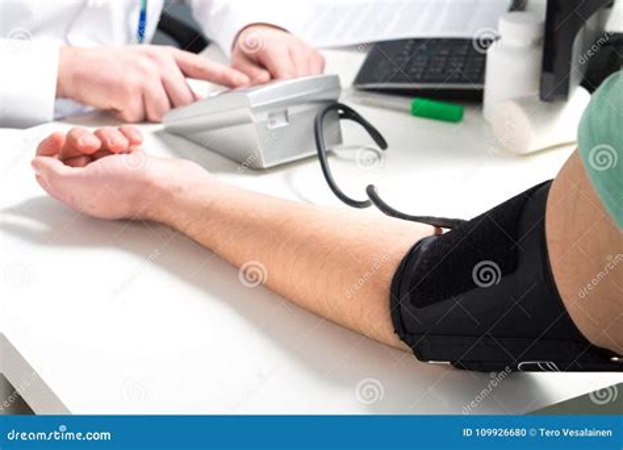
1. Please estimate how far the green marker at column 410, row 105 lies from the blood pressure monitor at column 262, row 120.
Taking depth into account, the green marker at column 410, row 105 and the blood pressure monitor at column 262, row 120 are 0.19 m apart.
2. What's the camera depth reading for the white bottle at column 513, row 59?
In this image, the depth of the white bottle at column 513, row 59 is roughly 1.43 m.
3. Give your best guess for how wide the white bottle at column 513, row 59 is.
The true width of the white bottle at column 513, row 59 is 0.05 m.
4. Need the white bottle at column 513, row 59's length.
The real-world length of the white bottle at column 513, row 59 comes to approximately 0.11 m.
